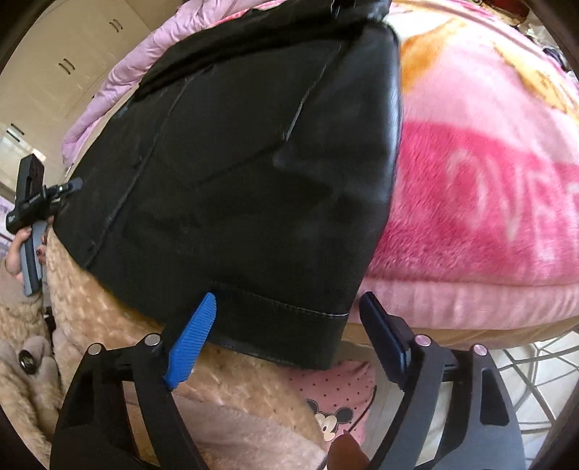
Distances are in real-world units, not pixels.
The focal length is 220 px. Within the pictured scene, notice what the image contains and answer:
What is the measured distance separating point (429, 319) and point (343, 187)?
8.5cm

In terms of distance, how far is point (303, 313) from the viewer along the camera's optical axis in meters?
0.105

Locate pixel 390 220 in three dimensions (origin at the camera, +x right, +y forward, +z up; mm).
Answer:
(53, 106, 9)

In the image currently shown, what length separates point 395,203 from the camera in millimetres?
103

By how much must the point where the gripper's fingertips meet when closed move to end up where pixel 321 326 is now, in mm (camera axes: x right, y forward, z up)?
(16, -26, -8)

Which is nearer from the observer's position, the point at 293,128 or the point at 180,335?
the point at 180,335

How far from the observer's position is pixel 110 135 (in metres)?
0.236

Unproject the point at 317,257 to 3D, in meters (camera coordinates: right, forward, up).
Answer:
(0.014, 0.103, -0.009)

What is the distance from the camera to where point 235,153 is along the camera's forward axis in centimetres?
12.4

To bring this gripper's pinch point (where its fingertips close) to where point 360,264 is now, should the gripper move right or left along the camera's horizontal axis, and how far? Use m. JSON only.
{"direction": "right", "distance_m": 0.033}

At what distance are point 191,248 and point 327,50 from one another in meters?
0.180

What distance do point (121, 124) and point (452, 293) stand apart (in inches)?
16.78

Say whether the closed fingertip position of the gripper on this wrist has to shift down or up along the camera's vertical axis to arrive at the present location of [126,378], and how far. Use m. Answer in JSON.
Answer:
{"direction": "down", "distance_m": 0.018}

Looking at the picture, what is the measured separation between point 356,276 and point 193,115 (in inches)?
7.05

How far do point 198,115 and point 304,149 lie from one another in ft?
0.367

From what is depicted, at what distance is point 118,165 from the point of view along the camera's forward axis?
0.613ft

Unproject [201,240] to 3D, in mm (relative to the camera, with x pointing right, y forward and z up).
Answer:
(-51, 125, -2)

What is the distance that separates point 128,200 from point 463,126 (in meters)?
0.266

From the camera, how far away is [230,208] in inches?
4.74

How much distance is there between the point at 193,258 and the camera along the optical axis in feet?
0.409

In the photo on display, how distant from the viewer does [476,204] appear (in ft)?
0.275

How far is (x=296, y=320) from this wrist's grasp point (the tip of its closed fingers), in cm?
2.4

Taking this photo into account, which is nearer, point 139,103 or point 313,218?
point 313,218

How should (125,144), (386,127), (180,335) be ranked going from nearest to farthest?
1. (180,335)
2. (386,127)
3. (125,144)

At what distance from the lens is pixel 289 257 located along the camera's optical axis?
0.106 meters

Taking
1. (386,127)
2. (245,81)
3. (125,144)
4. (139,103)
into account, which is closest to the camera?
(386,127)

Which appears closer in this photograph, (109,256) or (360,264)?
(360,264)
